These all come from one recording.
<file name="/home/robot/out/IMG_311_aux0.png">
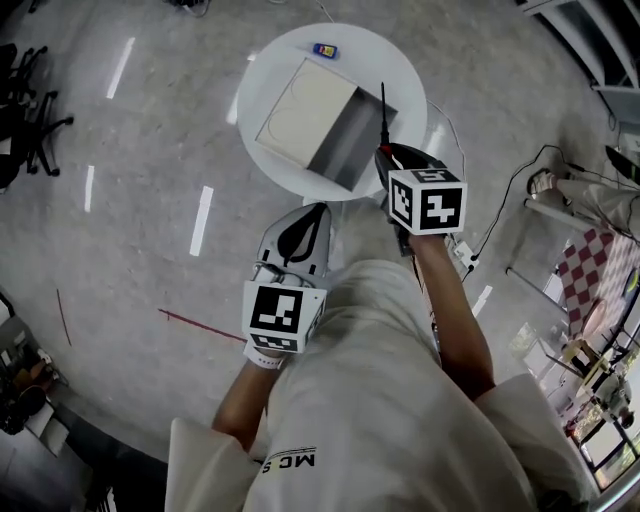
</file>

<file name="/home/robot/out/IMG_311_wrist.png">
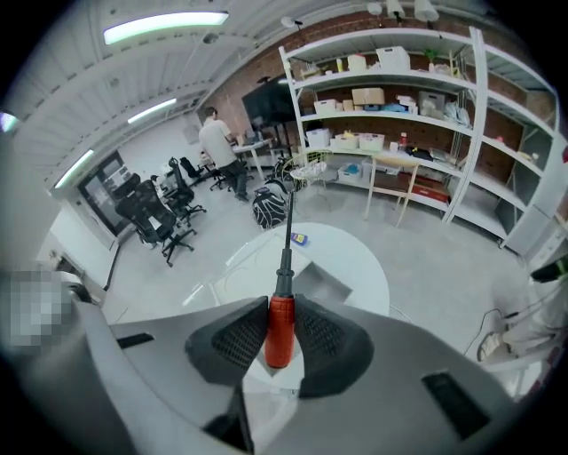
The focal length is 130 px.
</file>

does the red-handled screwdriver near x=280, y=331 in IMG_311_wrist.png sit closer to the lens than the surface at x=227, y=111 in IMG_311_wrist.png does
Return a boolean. True
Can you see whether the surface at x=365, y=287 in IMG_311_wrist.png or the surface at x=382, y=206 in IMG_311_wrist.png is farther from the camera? surface at x=382, y=206 in IMG_311_wrist.png
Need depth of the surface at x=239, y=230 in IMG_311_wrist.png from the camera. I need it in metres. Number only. 1.68
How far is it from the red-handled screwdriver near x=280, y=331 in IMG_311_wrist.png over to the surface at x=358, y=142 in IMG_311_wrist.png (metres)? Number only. 1.76
